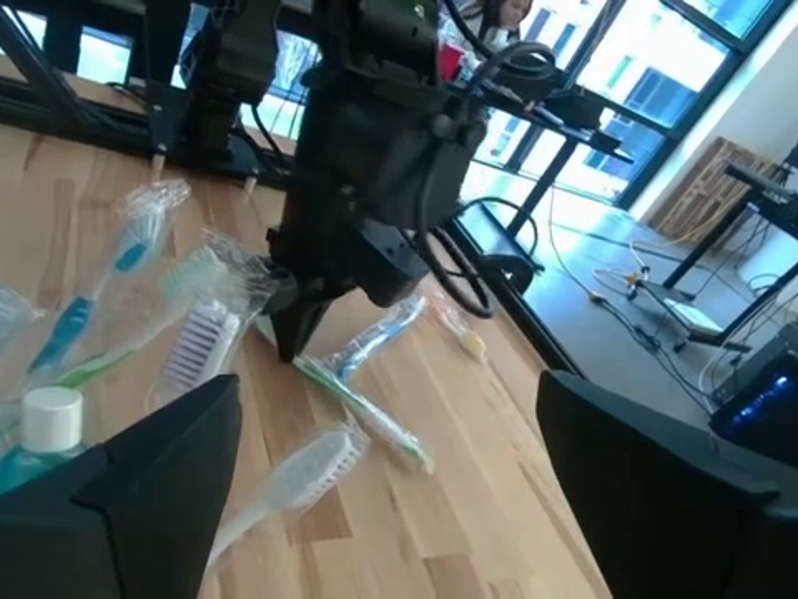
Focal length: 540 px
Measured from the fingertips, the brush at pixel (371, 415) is 31.7 cm away.
